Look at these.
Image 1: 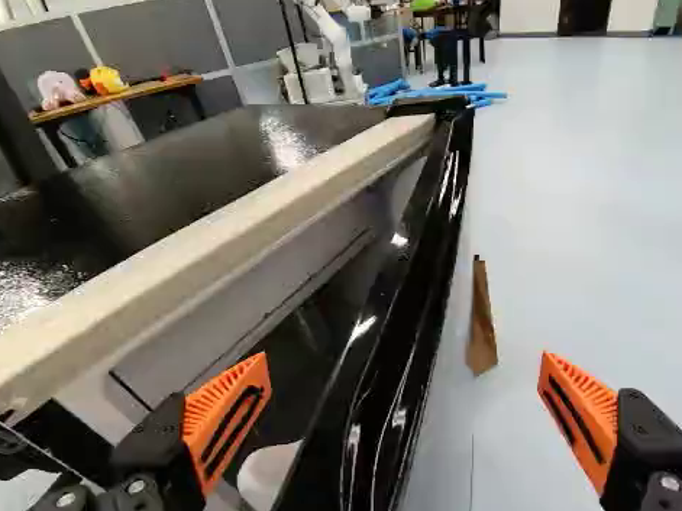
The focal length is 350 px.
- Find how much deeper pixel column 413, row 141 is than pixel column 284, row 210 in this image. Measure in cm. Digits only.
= 10.9
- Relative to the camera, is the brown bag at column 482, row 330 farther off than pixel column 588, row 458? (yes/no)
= yes
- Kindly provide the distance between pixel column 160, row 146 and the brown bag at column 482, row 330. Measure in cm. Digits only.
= 84.0
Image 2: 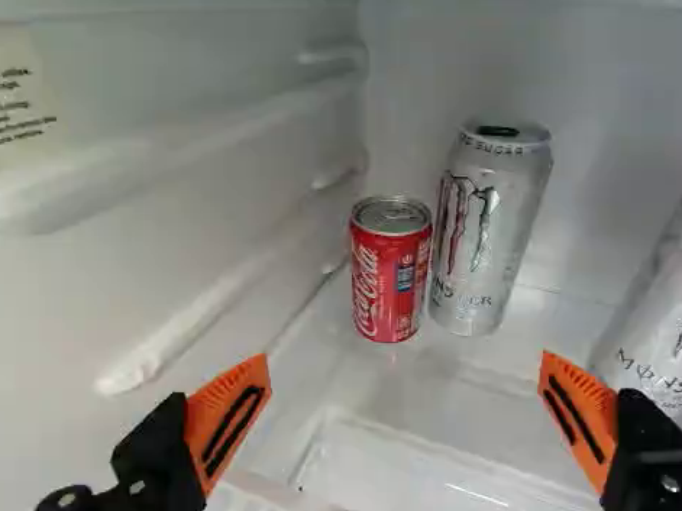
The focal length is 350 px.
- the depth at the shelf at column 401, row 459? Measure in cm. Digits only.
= 34.3
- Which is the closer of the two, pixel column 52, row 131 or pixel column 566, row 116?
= pixel column 52, row 131
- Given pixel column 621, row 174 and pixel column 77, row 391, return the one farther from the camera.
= pixel column 621, row 174
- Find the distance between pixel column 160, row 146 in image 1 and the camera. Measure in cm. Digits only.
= 49.3
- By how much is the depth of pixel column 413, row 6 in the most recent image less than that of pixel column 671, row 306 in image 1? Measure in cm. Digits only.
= 70.2
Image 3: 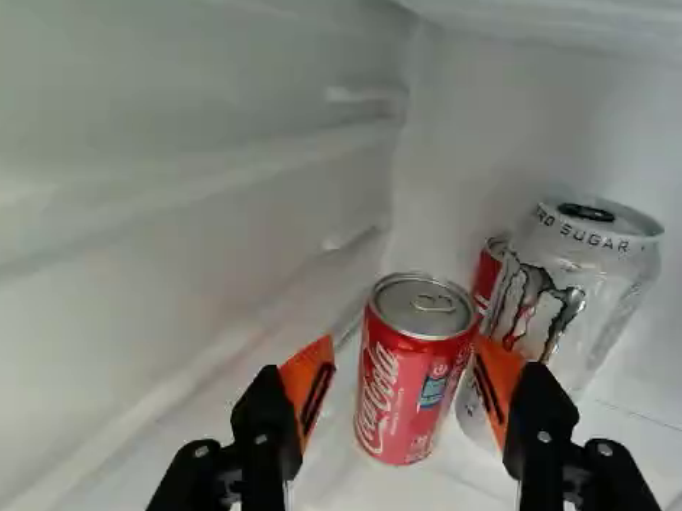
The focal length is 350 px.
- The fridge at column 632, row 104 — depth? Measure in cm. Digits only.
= 17.4
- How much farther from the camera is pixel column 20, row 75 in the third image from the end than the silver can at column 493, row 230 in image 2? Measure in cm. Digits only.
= 225.1
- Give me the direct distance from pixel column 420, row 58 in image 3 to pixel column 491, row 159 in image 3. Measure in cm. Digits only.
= 8.0
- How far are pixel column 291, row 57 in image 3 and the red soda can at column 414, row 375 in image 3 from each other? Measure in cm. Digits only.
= 14.3
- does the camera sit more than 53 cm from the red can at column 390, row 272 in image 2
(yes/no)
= no
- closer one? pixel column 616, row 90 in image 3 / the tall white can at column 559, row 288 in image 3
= tall white can at column 559, row 288 in image 3
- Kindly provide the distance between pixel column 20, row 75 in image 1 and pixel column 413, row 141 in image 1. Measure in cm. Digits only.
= 303.2
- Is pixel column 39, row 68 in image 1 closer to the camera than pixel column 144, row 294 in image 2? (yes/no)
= no
